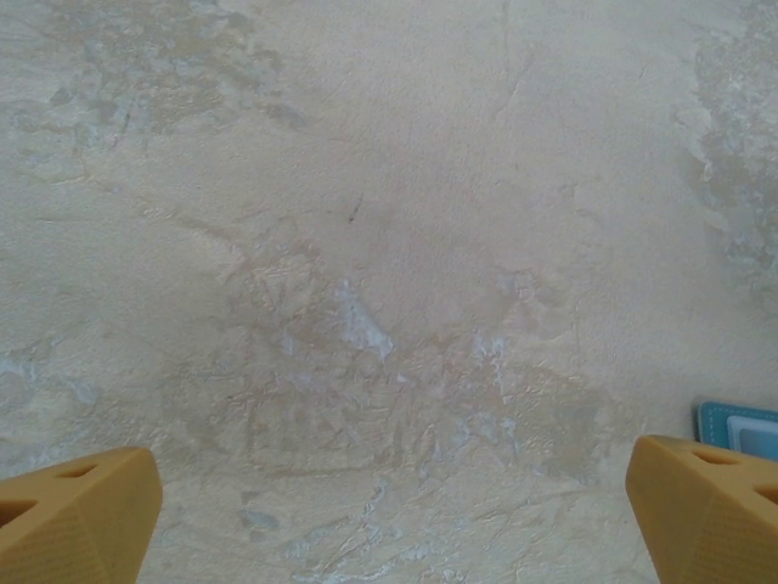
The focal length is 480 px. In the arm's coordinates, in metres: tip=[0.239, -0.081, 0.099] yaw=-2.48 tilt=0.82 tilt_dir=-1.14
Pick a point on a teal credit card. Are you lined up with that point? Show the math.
Teal credit card: pixel (742, 428)
Where the gripper would land, going straight down: (330, 459)
Gap right in the picture ≈ 0.174 m
Gap up in the picture ≈ 0.012 m
Picture right, in the arm's axes = (cos(yaw), sin(yaw)) = (cos(-2.48), sin(-2.48)) = (-0.789, -0.614)
Picture up, in the arm's axes = (-sin(yaw), cos(yaw)) = (0.614, -0.789)
Move = gap right · picture right + gap up · picture up = 0.174 · (-0.789, -0.614) + 0.012 · (0.614, -0.789) = (-0.130, -0.116) m
Target = tip + move = (0.239, -0.081) + (-0.130, -0.116) = (0.109, -0.197) m
Distance to move = √((-0.130)² + (-0.116)²) = 0.174 m
Lined up (within 0.02 m)? 0.174 ≥ 0.02, so no
